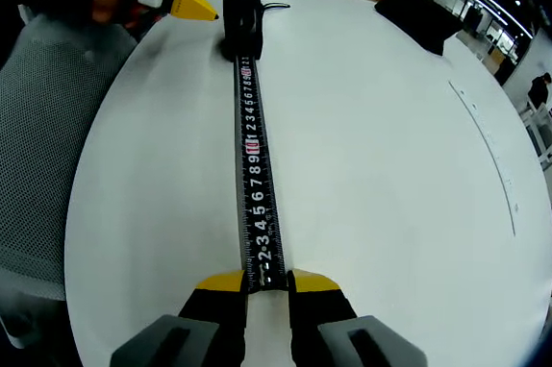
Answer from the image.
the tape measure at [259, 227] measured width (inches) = 0.9
